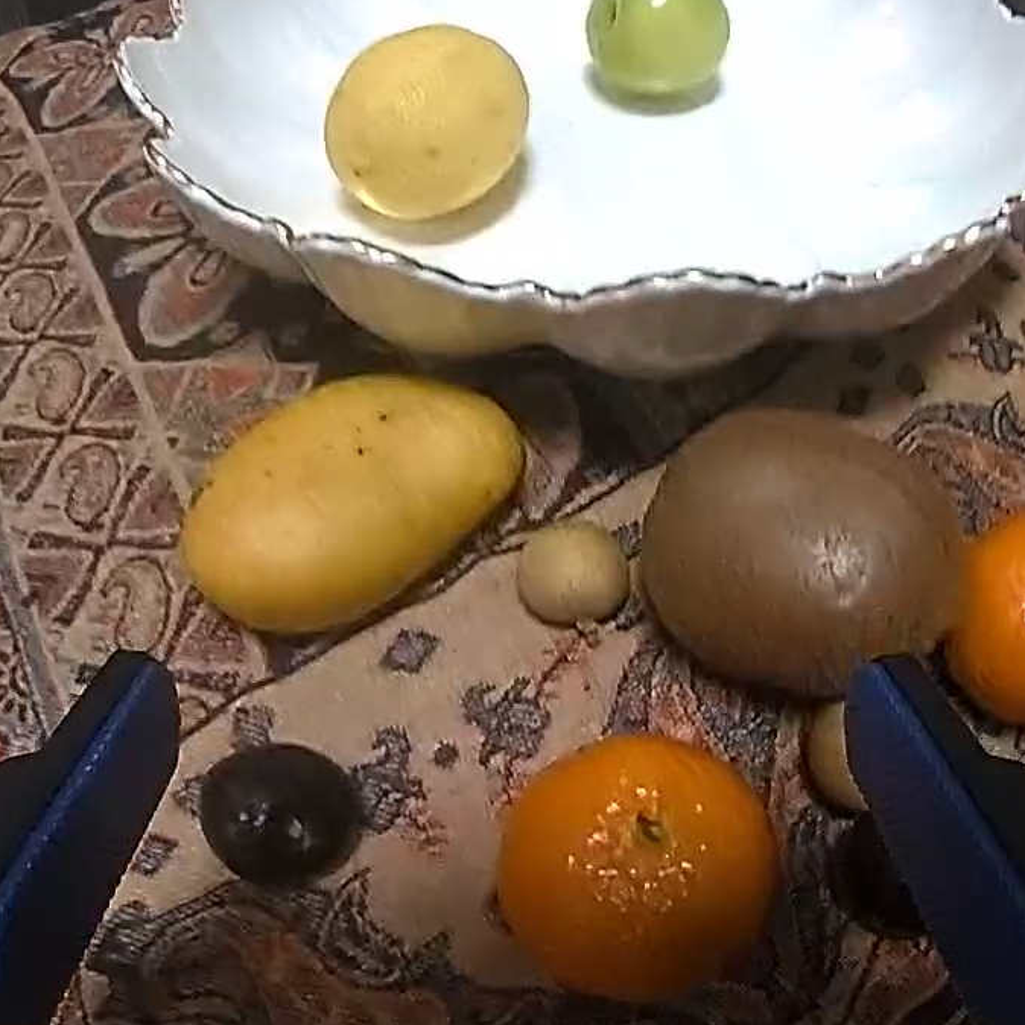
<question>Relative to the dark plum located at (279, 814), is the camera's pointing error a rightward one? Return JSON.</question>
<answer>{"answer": "yes"}</answer>
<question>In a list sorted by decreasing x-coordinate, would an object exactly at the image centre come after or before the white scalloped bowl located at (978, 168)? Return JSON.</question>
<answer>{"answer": "after"}</answer>
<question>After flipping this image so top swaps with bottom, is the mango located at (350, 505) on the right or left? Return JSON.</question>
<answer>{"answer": "left"}</answer>
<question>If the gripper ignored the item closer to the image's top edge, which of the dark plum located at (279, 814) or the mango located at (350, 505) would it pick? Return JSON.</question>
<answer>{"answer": "the dark plum"}</answer>
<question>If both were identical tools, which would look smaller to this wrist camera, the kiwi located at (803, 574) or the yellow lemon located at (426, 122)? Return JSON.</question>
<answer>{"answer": "the yellow lemon"}</answer>
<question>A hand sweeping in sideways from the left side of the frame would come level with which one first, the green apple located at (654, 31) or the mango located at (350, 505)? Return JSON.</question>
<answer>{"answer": "the mango"}</answer>
